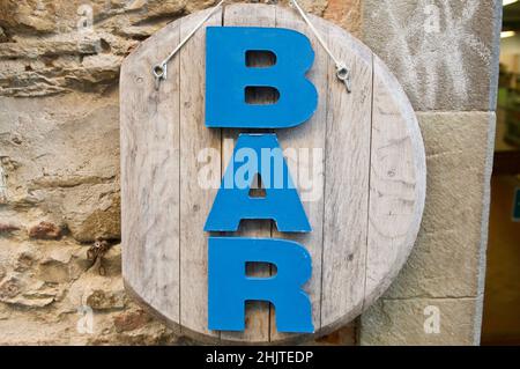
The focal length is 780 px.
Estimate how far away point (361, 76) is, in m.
1.29
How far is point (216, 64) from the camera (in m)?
1.27
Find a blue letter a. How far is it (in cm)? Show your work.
Location: (273, 184)
Endpoints: (255, 134), (259, 219)
Size in the image = sqrt((259 - 255)^2 + (219 - 134)^2) = 85 px
Actual size ≈ 13.9 cm
Depth = focal length * actual size / size in the image = 780 * 13.9 / 85 = 127.6 cm
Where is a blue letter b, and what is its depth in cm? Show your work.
Location: (245, 76)
Endpoints: (206, 68), (316, 90)
Size in the image = sqrt((316 - 206)^2 + (90 - 68)^2) = 112 px
Actual size ≈ 18.1 cm
Depth = focal length * actual size / size in the image = 780 * 18.1 / 112 = 126.1 cm
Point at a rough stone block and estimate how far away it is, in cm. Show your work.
Location: (451, 207)
Endpoints: (437, 295), (467, 112)
Size in the image = sqrt((467 - 437)^2 + (295 - 112)^2) = 185 px
Actual size ≈ 33.7 cm
Depth = focal length * actual size / size in the image = 780 * 33.7 / 185 = 142.1 cm
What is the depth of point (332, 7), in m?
1.40
